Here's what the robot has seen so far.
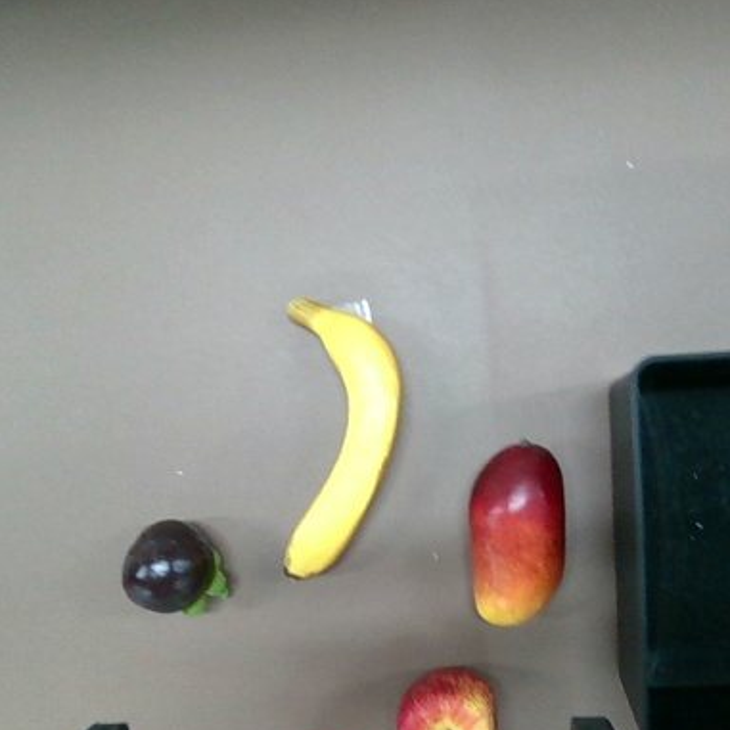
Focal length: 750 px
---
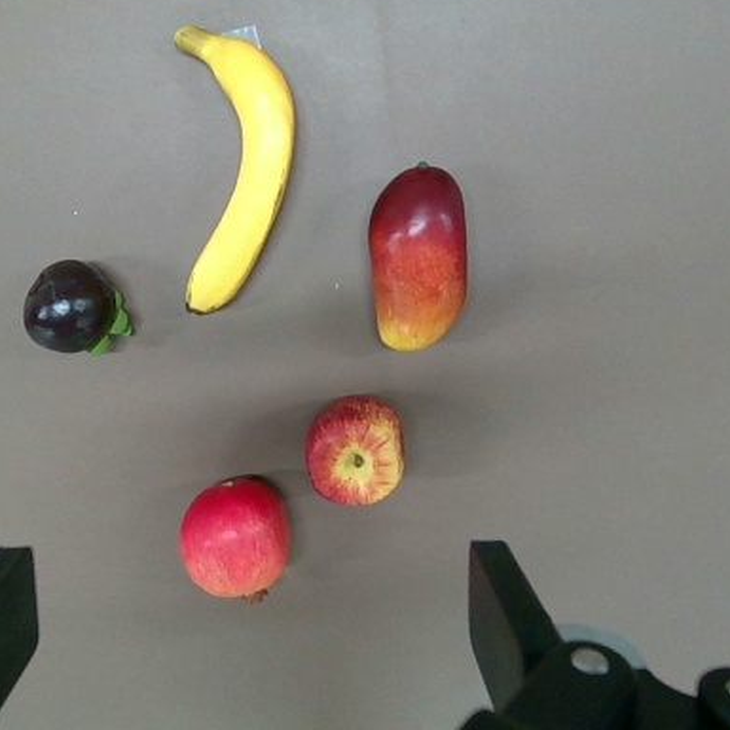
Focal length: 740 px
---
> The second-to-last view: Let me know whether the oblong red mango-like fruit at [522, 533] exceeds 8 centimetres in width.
No.
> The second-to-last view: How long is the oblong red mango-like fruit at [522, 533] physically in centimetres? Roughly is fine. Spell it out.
Eleven centimetres.
